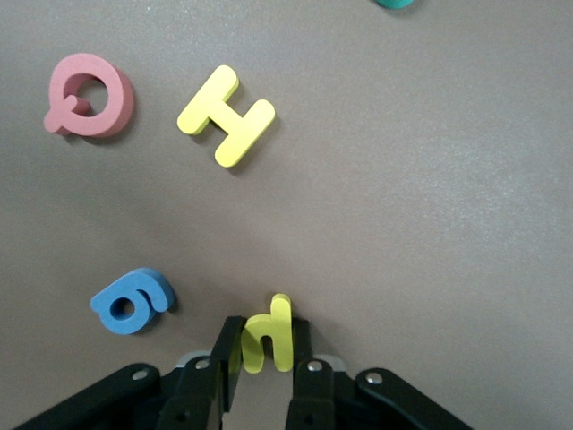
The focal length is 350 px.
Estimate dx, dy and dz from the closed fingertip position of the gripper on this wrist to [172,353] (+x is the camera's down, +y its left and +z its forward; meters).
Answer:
(0.000, 0.044, -0.004)

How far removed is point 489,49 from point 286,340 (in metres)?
0.144

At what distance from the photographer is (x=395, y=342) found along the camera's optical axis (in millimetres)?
154

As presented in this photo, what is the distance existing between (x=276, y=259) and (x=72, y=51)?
0.123 m

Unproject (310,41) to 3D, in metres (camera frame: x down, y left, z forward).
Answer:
(-0.072, -0.008, 0.140)

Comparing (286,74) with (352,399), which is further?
(286,74)

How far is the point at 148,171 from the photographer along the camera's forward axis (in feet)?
0.491

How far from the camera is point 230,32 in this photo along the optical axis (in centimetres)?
14.1

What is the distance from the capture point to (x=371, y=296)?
15.2cm

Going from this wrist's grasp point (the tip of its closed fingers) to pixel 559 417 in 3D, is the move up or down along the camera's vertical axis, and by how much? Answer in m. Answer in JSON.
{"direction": "down", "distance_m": 0.026}

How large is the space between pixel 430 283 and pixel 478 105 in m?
0.076

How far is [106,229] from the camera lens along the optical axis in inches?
6.07

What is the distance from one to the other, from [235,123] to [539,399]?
0.179 meters

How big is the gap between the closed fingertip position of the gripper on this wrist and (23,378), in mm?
118

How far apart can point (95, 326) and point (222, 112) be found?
11.4 centimetres

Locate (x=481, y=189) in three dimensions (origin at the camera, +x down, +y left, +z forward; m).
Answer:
(-0.012, -0.080, 0.143)

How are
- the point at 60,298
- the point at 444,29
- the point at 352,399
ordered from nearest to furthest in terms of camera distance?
the point at 352,399 < the point at 444,29 < the point at 60,298

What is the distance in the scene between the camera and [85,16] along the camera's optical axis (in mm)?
143

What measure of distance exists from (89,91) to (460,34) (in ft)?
0.507

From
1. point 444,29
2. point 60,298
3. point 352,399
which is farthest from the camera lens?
point 60,298

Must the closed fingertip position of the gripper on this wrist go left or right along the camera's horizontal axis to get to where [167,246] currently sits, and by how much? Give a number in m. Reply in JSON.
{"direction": "left", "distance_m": 0.043}

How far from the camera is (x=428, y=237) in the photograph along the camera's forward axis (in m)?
0.147

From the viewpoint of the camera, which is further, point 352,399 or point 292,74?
point 292,74

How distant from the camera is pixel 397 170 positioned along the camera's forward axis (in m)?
0.144

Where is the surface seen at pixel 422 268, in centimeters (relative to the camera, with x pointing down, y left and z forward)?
(2.1, -5.7, 14.9)

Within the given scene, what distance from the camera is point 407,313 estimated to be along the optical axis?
0.152 m

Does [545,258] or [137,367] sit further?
[545,258]
